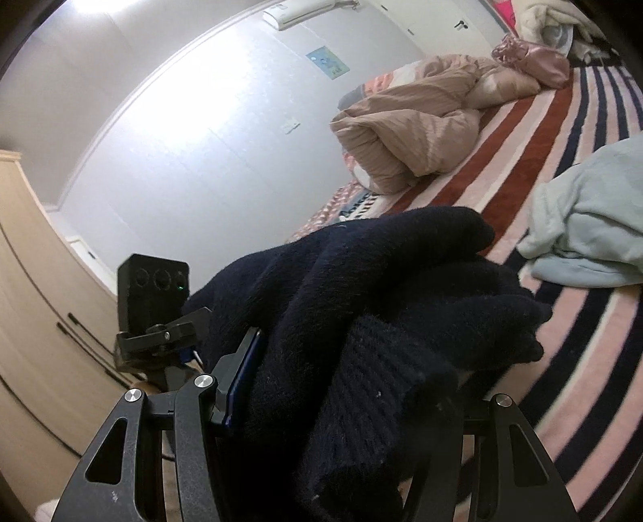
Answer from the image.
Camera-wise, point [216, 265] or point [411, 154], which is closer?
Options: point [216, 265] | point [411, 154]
point [411, 154]
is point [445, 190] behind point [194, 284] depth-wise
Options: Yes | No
No
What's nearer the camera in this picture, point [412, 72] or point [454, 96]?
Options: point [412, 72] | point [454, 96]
point [454, 96]
